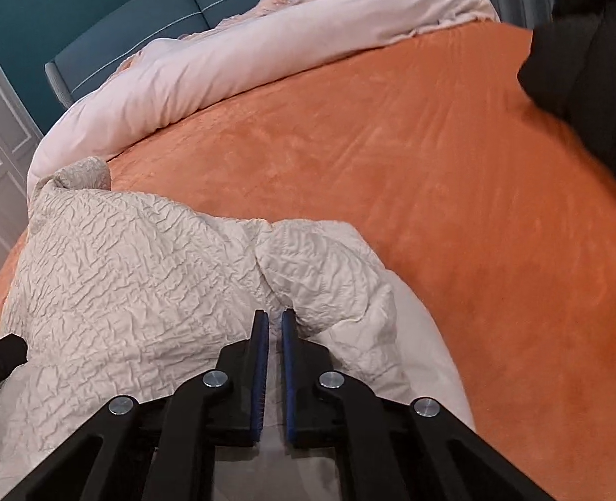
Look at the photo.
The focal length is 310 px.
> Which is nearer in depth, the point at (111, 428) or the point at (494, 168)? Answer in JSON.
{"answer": "point at (111, 428)"}
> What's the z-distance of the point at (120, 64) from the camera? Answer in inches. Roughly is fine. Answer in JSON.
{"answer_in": 44}
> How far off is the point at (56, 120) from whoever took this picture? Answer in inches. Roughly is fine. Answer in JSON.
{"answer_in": 56}
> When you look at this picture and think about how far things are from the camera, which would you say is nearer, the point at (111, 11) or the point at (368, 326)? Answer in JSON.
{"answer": "point at (368, 326)"}
